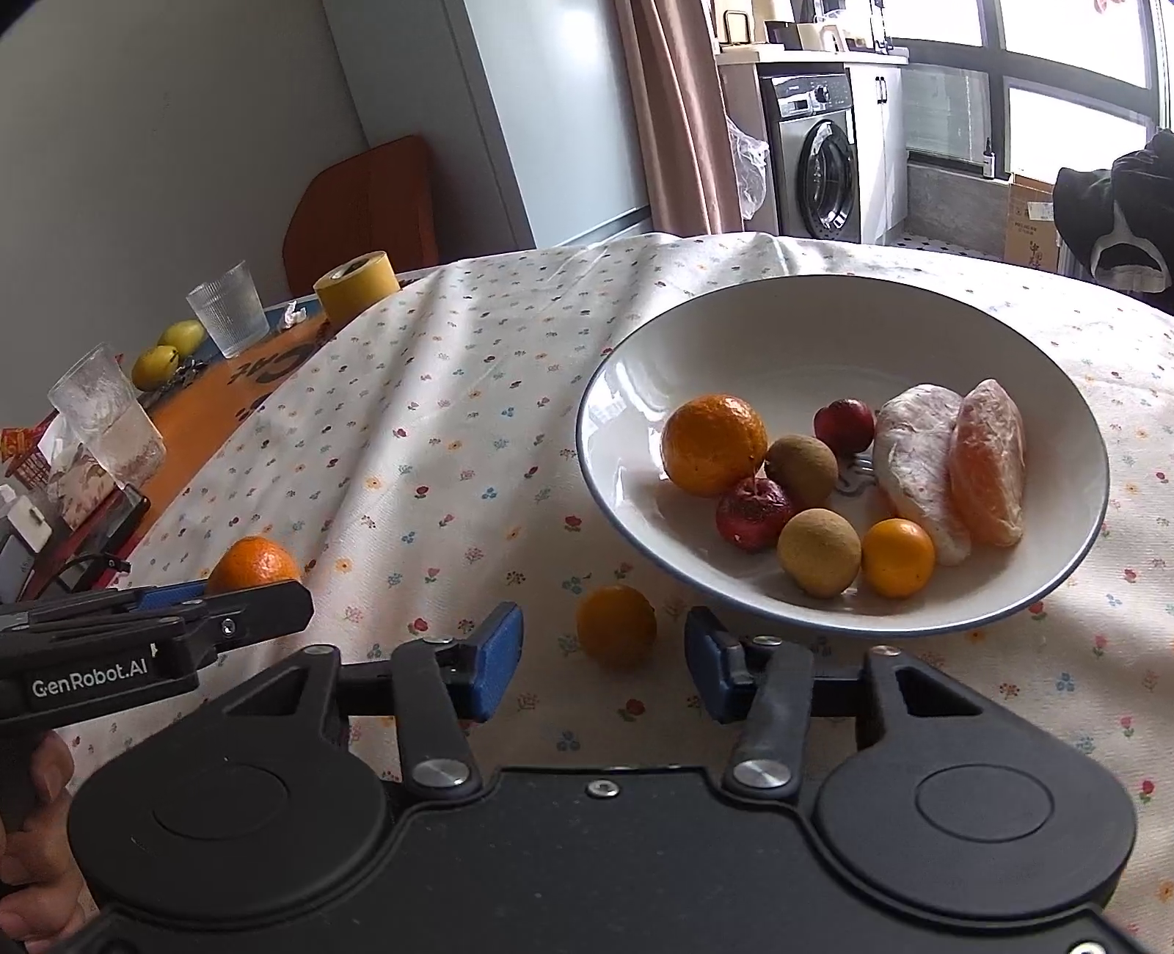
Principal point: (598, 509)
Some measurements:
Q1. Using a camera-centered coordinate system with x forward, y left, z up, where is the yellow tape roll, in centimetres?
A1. (44.8, 23.5, 18.1)

